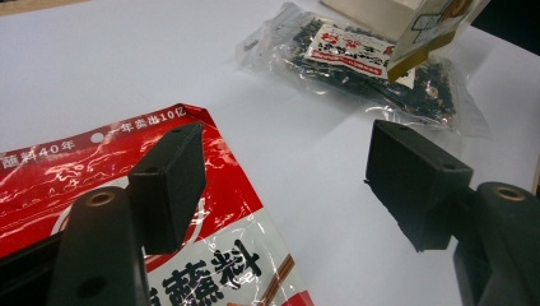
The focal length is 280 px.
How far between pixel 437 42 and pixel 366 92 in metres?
0.073

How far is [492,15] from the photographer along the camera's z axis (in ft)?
1.823

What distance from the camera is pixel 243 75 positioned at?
29.6 cm

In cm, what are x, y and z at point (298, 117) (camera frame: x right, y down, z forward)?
(2.8, -3.4, 26.8)

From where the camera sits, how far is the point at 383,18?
0.400m

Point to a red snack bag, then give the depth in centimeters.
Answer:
[77, 166], 17.4 centimeters

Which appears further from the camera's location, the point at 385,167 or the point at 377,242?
the point at 377,242

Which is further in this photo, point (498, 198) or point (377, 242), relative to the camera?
point (377, 242)

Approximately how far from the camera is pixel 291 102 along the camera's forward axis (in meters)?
0.281

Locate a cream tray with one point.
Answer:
(369,10)

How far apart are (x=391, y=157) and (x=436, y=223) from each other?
2.5 cm

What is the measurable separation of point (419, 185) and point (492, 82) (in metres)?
0.429

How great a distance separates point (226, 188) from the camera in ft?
0.630

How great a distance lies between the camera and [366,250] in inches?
7.52

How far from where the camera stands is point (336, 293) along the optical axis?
6.65 inches

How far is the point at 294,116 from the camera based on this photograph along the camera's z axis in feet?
0.880

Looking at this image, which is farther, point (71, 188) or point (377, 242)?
point (377, 242)

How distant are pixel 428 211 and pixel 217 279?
0.399ft

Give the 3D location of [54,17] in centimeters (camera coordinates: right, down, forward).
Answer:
(-24.0, -15.1, 30.5)
